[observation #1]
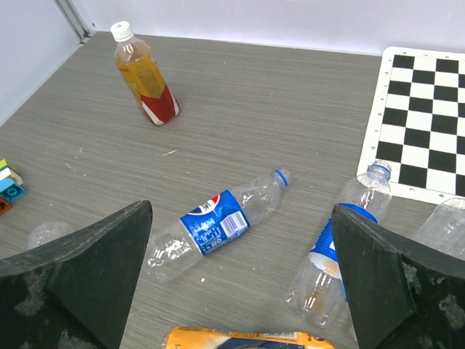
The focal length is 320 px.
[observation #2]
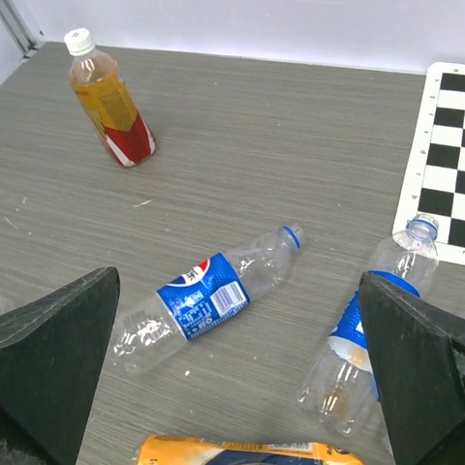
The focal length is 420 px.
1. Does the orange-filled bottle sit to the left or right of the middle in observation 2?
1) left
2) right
1
